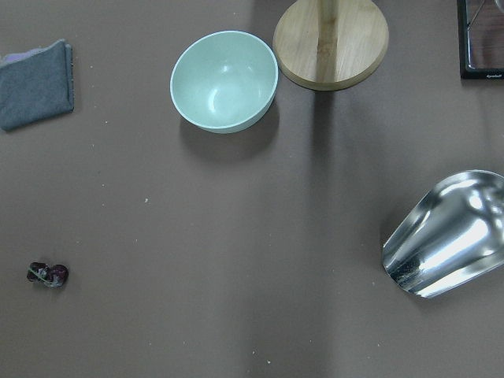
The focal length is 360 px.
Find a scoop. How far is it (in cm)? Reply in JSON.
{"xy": [453, 235], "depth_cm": 37.9}
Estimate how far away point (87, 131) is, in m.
0.525
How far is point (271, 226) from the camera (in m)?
0.440
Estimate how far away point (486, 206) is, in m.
0.379
